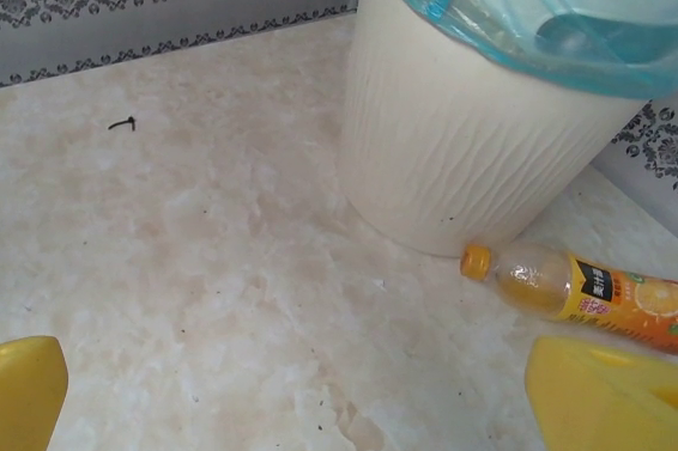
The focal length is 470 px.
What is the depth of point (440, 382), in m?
0.386
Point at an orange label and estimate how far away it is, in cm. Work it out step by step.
Location: (634, 305)
Edges: (617, 331), (632, 273)
Size in pixels = √((632 - 617)² + (331 - 273)²) = 60 px
True size ≈ 5.1 cm
Depth = focal length · true size / size in pixels = 470 · 5.1 / 60 = 40.0 cm
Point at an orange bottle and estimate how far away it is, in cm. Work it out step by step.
Location: (556, 285)
Edges: (565, 319), (583, 258)
Size in pixels = √((583 - 565)² + (319 - 258)²) = 64 px
True size ≈ 5.4 cm
Depth = focal length · true size / size in pixels = 470 · 5.4 / 64 = 39.7 cm
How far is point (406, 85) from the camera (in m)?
0.346
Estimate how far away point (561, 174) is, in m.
0.367
